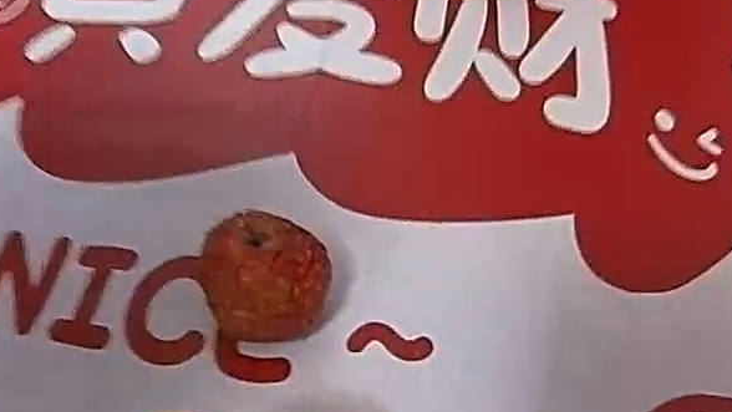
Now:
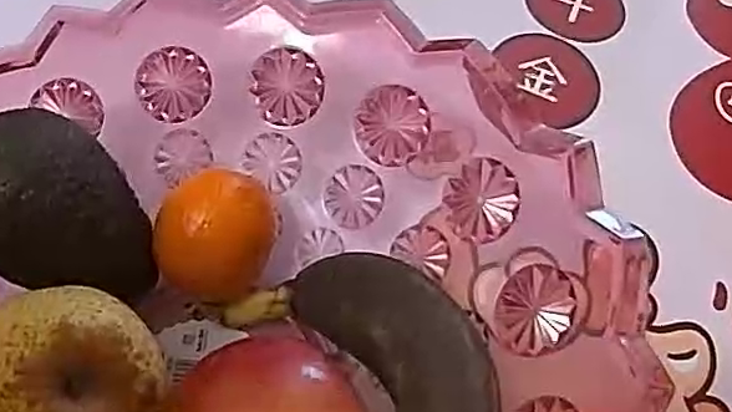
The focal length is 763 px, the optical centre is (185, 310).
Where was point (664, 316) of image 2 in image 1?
out of view
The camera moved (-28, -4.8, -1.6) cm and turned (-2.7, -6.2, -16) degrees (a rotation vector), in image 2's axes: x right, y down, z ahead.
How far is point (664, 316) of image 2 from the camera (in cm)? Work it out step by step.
Same point in image 1: out of view, so can't triangulate
Depth by eye ≈ 25.6 cm
